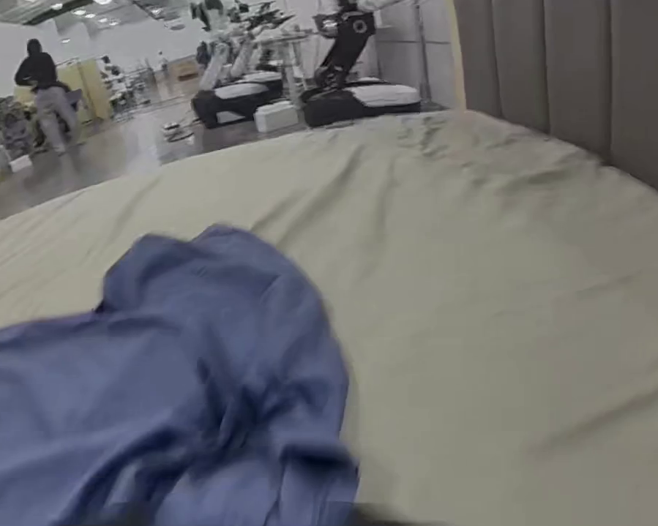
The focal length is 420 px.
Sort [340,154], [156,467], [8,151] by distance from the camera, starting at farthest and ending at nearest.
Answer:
[8,151], [340,154], [156,467]

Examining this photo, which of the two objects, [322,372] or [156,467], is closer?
[156,467]

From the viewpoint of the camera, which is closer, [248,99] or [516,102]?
[516,102]

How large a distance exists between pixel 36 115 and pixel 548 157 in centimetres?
701.8

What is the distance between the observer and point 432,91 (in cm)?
326.6

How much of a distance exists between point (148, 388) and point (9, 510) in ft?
0.428

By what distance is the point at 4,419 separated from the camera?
0.791ft

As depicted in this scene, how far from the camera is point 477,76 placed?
930 millimetres

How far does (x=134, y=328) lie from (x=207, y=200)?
0.338 metres

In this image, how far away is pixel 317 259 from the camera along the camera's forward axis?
0.416 m

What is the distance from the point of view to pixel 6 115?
484.8cm

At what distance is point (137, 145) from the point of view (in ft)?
13.210

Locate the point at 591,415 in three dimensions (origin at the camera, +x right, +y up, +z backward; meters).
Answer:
(0.173, -0.086, -0.224)

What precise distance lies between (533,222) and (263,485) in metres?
0.404

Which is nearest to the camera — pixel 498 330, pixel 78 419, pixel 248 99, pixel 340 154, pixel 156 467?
pixel 156 467

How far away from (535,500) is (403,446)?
82 millimetres

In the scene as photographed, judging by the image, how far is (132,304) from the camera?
1.121 ft

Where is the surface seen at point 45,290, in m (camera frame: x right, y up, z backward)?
(-0.352, -0.023, -0.437)

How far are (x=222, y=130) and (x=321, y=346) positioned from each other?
3806mm

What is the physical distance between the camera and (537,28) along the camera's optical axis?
2.222 ft

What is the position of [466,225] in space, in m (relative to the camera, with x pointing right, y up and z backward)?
(0.152, 0.044, -0.451)

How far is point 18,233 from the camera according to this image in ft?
2.253
